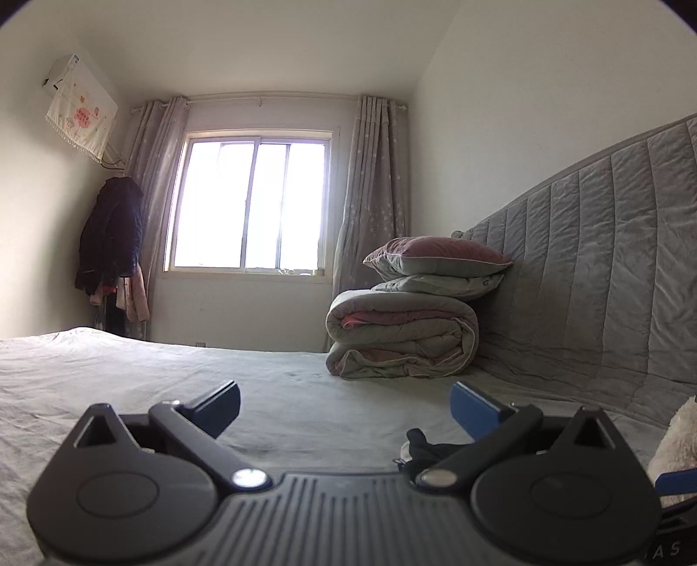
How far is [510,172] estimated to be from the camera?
114.3cm

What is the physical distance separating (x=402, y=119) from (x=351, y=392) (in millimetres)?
2744

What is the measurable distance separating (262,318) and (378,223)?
1205 mm

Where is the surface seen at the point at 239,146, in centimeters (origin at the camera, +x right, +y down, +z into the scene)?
(-97.0, -149.4, 266.1)

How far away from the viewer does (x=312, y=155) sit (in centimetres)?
275.2

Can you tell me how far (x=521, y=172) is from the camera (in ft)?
3.485

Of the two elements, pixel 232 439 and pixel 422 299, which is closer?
pixel 232 439

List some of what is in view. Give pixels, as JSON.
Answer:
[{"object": "window", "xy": [250, 204]}]

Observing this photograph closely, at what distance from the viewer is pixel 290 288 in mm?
2576

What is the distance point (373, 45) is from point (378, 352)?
2.309 m

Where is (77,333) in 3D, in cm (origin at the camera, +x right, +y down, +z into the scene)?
(-135.9, 13.9, 124.1)

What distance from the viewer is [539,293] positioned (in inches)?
33.22

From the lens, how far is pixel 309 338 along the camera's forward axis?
254.9 cm

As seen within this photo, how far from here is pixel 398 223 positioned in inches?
102.24

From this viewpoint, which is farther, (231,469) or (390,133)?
(390,133)

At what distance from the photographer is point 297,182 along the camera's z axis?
2.731 m

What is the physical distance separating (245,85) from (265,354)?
99.76 inches

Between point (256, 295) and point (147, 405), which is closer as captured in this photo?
point (147, 405)
